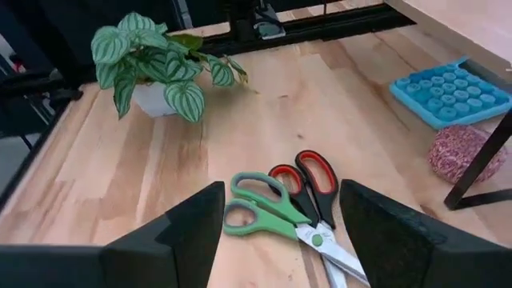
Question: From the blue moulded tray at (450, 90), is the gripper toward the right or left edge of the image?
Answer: left

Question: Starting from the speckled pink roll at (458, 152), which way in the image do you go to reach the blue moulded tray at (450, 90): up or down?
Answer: up

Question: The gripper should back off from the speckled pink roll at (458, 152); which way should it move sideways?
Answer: left

